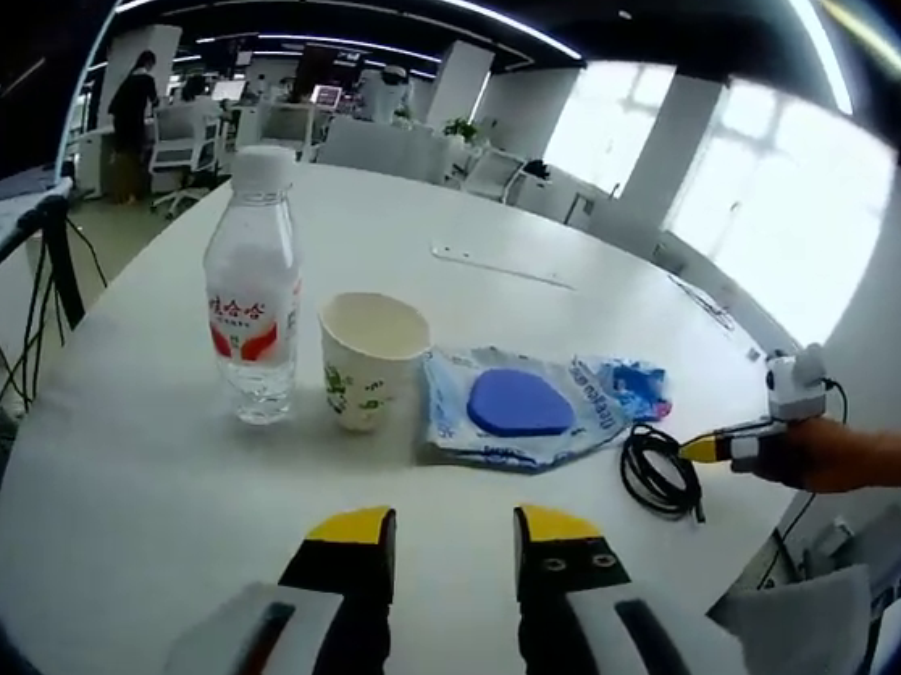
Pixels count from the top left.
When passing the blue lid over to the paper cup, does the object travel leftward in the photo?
yes
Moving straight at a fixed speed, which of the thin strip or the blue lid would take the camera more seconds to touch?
the thin strip
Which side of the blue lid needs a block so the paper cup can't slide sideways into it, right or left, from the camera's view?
left
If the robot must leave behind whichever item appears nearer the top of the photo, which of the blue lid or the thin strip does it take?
the blue lid
